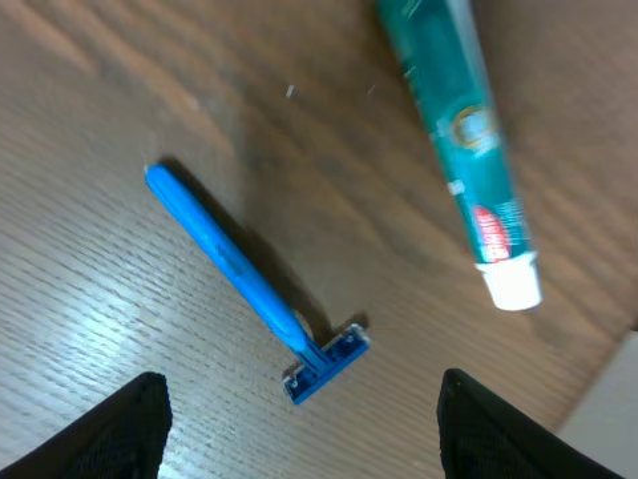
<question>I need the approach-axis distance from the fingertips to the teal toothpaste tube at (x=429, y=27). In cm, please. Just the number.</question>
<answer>10.8</answer>
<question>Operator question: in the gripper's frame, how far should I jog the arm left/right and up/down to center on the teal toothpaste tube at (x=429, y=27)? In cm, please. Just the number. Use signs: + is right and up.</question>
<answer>5.2, 7.3</answer>
